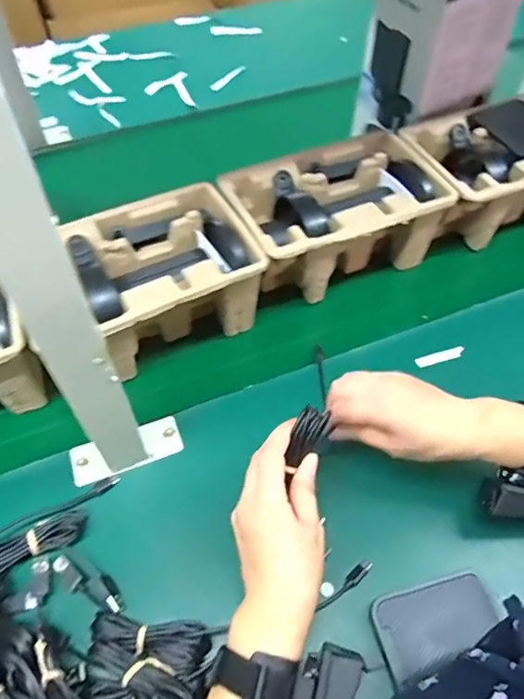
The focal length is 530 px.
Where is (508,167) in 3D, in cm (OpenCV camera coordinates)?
(27.7, -20.4, 59.4)

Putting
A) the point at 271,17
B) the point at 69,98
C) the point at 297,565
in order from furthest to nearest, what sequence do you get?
the point at 271,17, the point at 69,98, the point at 297,565

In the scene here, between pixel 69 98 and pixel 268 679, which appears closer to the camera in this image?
pixel 268 679

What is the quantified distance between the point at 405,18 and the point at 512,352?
1.403 ft

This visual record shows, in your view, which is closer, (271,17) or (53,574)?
(53,574)

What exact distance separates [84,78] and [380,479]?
2.645 feet

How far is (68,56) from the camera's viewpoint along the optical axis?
93.8cm

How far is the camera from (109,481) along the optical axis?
1.570 feet

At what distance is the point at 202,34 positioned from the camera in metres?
1.023

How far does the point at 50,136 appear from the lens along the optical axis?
2.600 feet

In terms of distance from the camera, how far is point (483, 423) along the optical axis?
414 mm

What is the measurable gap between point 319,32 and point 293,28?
0.055 metres

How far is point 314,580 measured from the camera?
0.361m

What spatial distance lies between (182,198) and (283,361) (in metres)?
0.212

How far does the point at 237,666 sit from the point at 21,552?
8.51 inches

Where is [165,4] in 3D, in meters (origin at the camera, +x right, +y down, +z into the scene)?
(-0.347, -1.239, 1.901)

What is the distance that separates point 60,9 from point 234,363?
6.774 ft

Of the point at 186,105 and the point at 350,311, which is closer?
the point at 350,311

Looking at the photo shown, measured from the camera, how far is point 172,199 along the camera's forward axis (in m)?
0.560

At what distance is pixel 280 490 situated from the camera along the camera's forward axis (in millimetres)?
380

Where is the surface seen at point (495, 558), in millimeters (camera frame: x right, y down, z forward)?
(221, 197, 501)

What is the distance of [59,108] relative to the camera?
2.725 ft

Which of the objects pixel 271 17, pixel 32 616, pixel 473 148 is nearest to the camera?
pixel 32 616
